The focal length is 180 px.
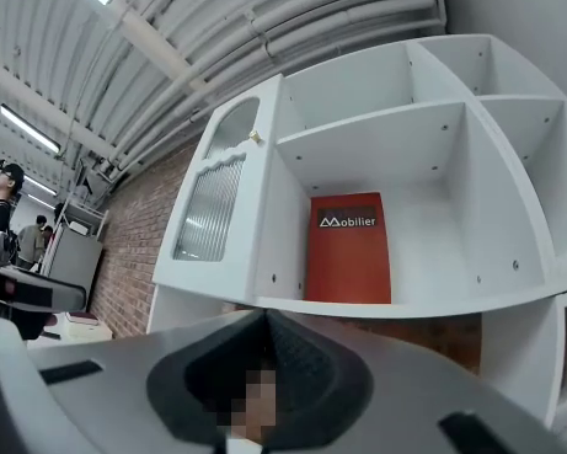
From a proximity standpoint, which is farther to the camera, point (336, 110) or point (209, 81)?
point (209, 81)

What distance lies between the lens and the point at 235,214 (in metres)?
0.329

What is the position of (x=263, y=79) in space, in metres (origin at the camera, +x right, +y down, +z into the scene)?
(-0.115, -0.990, 1.033)

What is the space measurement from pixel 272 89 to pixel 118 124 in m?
2.561

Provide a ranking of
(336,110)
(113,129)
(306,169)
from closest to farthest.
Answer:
1. (306,169)
2. (336,110)
3. (113,129)

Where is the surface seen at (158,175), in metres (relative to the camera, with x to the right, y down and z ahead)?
(-1.275, -0.523, 1.604)

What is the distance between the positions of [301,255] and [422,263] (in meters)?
0.283

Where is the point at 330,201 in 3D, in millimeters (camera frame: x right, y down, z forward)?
(117, -64, 457)

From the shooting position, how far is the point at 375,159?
15.45 inches

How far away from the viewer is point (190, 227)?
39.8cm

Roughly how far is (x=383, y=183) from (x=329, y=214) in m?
0.182

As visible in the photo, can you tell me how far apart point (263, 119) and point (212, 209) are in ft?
0.835

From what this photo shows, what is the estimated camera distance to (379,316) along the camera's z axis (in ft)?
0.631

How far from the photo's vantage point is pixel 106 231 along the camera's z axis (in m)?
1.974

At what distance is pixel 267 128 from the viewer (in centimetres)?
39.1

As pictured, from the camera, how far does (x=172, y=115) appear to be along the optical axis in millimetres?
1261

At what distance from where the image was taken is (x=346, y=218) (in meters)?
0.428

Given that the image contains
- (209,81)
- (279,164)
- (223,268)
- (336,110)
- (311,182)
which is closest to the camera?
(223,268)

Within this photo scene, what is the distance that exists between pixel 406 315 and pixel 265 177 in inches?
11.86

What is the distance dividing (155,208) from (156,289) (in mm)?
1205

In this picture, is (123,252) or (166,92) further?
(123,252)

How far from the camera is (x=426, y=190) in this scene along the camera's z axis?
0.426 m

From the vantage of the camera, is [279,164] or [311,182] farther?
[311,182]
